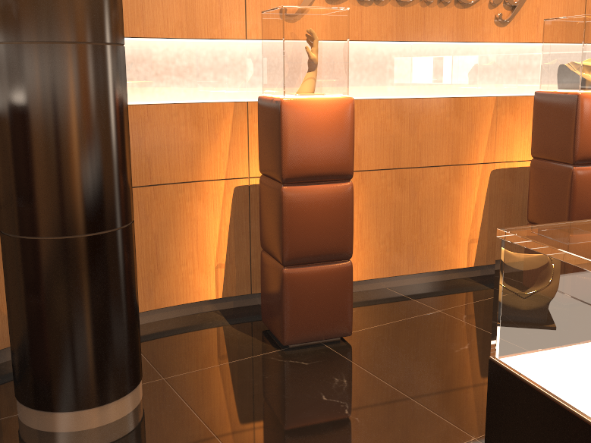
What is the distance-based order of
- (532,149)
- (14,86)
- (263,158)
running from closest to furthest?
(14,86) → (263,158) → (532,149)

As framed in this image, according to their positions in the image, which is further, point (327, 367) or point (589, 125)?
point (589, 125)

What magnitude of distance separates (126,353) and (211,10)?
2.24 metres

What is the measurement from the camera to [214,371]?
12.5 feet

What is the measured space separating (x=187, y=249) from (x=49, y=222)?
5.27 feet

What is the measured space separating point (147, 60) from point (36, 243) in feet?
5.29

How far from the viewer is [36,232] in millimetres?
2968

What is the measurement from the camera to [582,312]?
1556 millimetres

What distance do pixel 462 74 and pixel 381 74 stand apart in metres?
0.67

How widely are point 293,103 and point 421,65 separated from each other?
1.54 meters

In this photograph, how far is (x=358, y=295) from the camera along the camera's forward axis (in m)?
5.04

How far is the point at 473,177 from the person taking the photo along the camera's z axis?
17.1 ft

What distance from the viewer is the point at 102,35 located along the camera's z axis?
2.92m

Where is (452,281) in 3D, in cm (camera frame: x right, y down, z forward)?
(125, 48, 534)

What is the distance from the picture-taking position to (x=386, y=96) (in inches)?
190

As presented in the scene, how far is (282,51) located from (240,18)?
80 centimetres

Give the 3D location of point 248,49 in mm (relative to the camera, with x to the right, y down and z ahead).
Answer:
(-310, -1134, 4408)

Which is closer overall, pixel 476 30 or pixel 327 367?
pixel 327 367

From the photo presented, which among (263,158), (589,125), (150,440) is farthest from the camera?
(589,125)

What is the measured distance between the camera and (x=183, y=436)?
313cm

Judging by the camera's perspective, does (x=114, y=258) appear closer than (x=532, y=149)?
Yes

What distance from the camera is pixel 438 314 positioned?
4636 millimetres

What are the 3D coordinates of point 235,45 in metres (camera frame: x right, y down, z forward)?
(-0.39, -1.15, 4.37)
